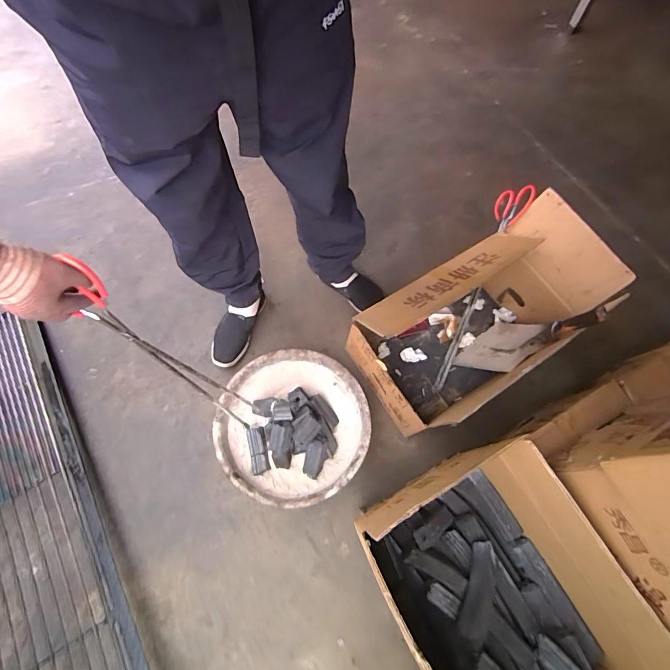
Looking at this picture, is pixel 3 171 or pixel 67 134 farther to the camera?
pixel 67 134

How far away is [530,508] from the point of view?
0.70 metres

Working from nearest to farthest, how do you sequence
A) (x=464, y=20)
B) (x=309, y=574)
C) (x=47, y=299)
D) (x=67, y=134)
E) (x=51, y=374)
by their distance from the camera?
(x=47, y=299)
(x=309, y=574)
(x=51, y=374)
(x=67, y=134)
(x=464, y=20)

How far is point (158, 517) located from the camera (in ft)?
2.89

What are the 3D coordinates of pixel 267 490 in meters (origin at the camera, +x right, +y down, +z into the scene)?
(-0.152, 0.350, 0.840)

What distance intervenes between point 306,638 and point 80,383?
0.83 meters

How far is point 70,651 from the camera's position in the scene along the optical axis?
740 millimetres

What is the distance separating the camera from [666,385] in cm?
76.8

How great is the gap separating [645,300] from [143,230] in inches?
63.63

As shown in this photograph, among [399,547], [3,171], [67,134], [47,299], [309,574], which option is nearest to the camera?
[47,299]

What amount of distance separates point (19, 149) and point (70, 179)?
209mm

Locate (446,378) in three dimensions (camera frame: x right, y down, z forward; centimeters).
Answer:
(30.7, 12.0, 102.6)

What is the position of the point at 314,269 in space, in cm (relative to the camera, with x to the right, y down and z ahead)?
(-5.7, -18.0, 102.5)

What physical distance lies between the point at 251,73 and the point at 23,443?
0.98 m

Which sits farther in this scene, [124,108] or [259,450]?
[259,450]

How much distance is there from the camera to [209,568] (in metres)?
0.85

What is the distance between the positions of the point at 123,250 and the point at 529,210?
114.9 centimetres

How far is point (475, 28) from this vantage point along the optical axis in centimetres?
168.0

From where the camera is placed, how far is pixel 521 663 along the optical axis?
2.172 ft

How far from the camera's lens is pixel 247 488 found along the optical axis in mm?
817

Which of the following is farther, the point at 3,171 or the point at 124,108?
the point at 3,171

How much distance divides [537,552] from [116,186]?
5.223ft

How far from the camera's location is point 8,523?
84.3cm
